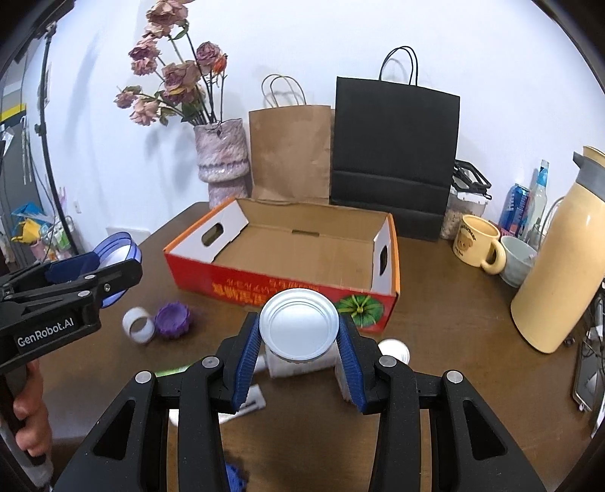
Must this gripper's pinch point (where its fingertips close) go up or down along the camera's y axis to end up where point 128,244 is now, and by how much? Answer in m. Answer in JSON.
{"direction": "up", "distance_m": 0.047}

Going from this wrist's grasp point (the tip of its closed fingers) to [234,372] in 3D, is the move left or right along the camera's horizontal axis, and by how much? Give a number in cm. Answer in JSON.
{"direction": "left", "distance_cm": 2.3}

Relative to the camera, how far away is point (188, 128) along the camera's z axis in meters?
0.565

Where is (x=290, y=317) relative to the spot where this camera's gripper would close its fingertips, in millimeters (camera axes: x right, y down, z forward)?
(-5, -6, -16)

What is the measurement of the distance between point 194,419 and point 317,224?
429 mm

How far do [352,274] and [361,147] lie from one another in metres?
0.246

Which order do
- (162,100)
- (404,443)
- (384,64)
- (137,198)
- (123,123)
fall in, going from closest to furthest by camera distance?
(404,443) → (384,64) → (162,100) → (123,123) → (137,198)

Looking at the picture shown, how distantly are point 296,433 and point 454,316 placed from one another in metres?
0.268

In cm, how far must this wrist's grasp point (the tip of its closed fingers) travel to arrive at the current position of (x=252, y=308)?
19.3

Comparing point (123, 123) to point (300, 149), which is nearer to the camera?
point (300, 149)

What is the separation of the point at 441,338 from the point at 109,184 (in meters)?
1.253

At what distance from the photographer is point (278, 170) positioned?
0.514 metres

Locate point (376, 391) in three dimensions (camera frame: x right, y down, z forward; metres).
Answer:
(0.025, 0.043, 0.063)

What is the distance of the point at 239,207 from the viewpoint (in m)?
0.484

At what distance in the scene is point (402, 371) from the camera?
0.217ft

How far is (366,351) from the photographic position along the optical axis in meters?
0.081

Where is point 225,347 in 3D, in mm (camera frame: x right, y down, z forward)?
(-30, 37, 86)

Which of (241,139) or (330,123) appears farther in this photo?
(241,139)

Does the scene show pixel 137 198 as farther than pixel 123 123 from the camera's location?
Yes

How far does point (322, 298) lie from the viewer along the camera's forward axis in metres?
0.119

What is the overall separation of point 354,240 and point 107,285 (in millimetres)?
414

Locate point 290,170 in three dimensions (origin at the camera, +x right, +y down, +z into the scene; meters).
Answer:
(-0.018, -0.197, 0.503)

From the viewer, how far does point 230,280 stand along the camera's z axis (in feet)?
0.937

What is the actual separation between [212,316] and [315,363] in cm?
16.0

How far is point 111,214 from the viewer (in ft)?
2.845

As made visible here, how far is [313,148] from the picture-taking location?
1.534ft

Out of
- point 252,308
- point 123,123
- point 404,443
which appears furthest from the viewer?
point 123,123
